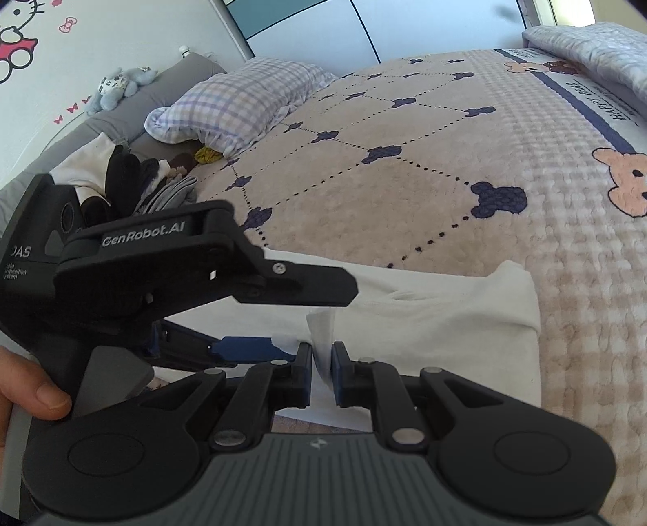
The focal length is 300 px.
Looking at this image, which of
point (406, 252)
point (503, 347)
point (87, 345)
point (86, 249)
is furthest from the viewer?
point (406, 252)

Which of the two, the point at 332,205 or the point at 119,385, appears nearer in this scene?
the point at 119,385

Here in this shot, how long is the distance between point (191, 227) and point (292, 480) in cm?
8.0

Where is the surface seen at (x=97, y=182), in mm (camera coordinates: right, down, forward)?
(-428, -159, 446)

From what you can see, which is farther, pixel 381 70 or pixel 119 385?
pixel 381 70

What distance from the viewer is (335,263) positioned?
0.272 m

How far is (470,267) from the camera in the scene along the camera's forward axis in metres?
0.217

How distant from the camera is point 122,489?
0.033m

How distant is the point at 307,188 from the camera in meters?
0.429

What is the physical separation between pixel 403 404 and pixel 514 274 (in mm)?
132

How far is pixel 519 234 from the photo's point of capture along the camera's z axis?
216 mm

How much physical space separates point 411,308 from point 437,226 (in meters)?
0.113

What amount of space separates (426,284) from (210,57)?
181.3 cm

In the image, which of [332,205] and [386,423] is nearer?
[386,423]

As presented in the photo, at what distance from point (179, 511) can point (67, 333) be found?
0.118 meters

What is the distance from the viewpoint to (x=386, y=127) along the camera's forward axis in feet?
1.703

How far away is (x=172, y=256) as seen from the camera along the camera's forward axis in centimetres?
8.8

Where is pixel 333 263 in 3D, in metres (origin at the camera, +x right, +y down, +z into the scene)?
(0.009, 0.000, 0.273)

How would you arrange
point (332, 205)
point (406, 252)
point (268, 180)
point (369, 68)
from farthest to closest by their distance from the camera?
point (369, 68)
point (268, 180)
point (332, 205)
point (406, 252)

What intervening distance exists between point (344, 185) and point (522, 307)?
292mm

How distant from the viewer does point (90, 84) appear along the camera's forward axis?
0.782 meters

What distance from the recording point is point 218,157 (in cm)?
90.2

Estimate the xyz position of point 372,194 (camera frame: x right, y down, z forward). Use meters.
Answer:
(0.057, -0.080, 0.346)
